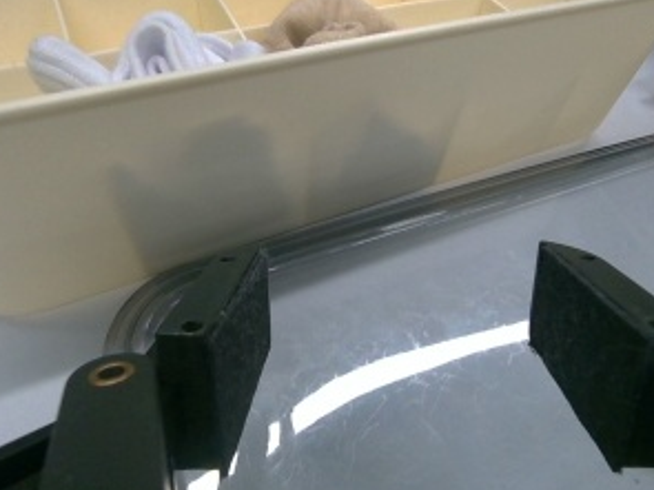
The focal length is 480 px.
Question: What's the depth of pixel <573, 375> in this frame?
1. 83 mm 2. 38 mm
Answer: 1. 83 mm

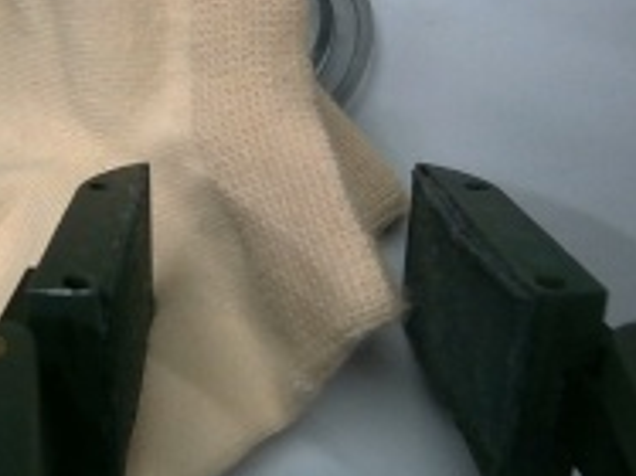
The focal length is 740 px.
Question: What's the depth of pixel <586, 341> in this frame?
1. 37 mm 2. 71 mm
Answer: 2. 71 mm

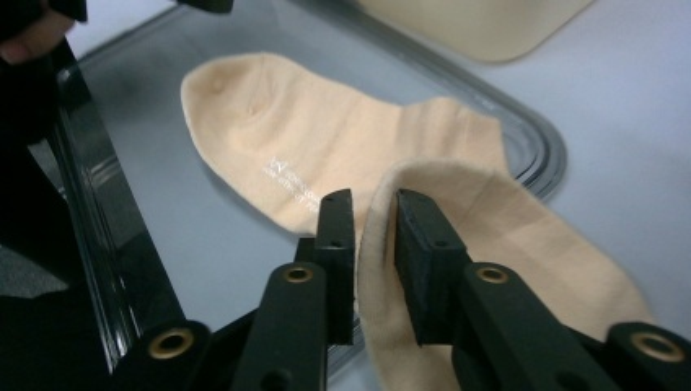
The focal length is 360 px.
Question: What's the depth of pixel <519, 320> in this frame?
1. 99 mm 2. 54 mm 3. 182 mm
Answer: 2. 54 mm

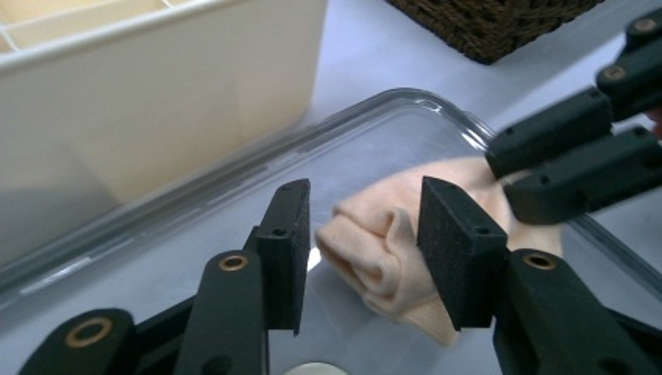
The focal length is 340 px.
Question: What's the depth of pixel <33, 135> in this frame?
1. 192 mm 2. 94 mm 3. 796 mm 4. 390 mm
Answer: 2. 94 mm

